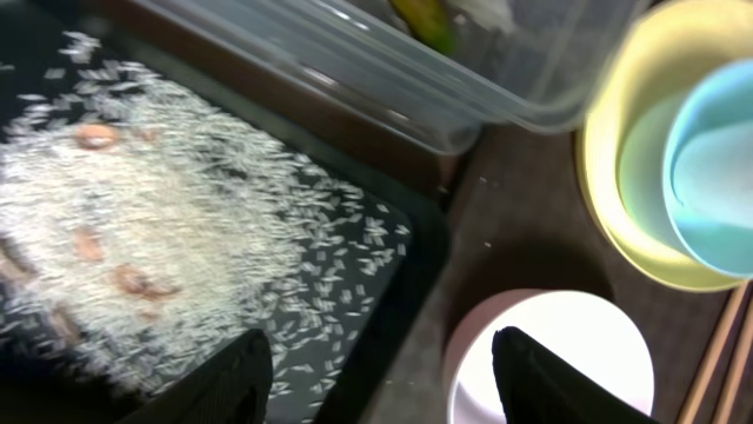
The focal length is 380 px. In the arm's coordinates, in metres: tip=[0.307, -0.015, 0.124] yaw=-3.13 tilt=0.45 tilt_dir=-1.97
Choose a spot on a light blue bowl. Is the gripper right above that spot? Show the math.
Light blue bowl: at (718, 106)
Where the gripper would land: (335, 260)
Gap right in the image ≈ 0.228 m
Gap up in the image ≈ 0.093 m
Image right, in the arm's axes = (cos(yaw), sin(yaw)) = (cos(-3.13), sin(-3.13)) = (-1.000, -0.012)
Image up, in the arm's axes = (-sin(yaw), cos(yaw)) = (0.012, -1.000)
Move = gap right × image right + gap up × image up = 0.228 × (-1.000, -0.012) + 0.093 × (0.012, -1.000) = (-0.227, -0.096) m
Target = tip + move = (0.307, -0.015) + (-0.227, -0.096) = (0.080, -0.111) m
Length of the move = √((-0.227)² + (-0.096)²) = 0.246 m
Lined up (within 0.02 m)? 0.246 ≥ 0.02, so no
